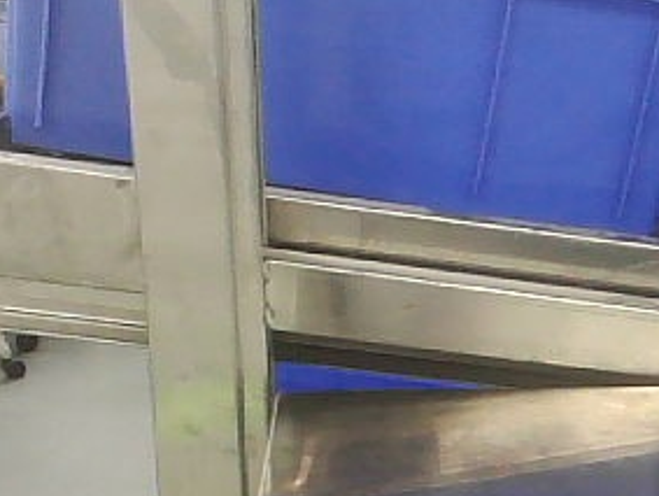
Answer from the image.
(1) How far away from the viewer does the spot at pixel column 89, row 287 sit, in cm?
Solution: About 65 cm
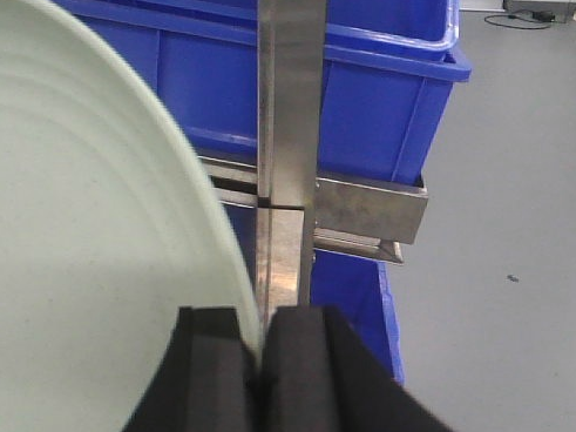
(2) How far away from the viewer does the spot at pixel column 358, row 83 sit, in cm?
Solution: About 61 cm
